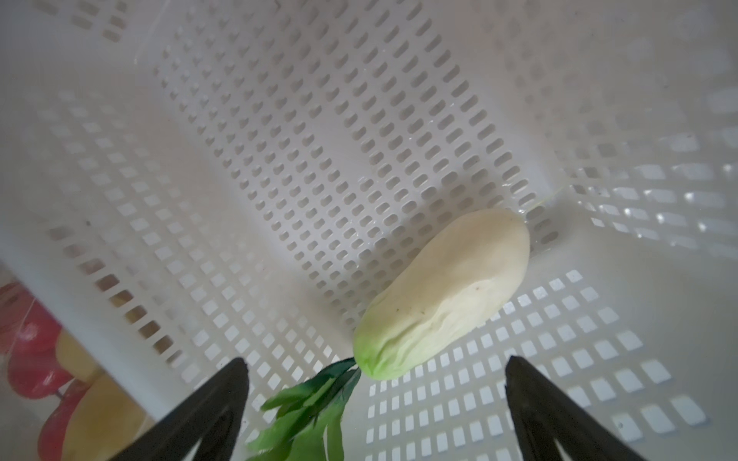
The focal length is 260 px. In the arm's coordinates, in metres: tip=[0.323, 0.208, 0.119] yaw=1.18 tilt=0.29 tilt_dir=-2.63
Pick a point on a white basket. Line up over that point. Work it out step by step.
White basket: pixel (280, 119)
Where the gripper would land: (400, 281)
Offset right in the image: about -0.092 m
Offset up in the image: about 0.090 m
Image right, in the arm's axes = (cos(yaw), sin(yaw)) = (cos(1.18), sin(1.18)) = (0.381, 0.925)
Image up, in the arm's axes = (-sin(yaw), cos(yaw)) = (-0.925, 0.381)
Move = offset right * image right + offset up * image up = -0.092 * (0.381, 0.925) + 0.090 * (-0.925, 0.381) = (-0.118, -0.051) m
New position = tip + move = (0.323, 0.208) + (-0.118, -0.051) = (0.205, 0.157) m
Distance to move = sqrt((-0.118)^2 + (-0.051)^2) = 0.129 m
Already lined up (within 0.02 m)? 0.129 >= 0.02, so no
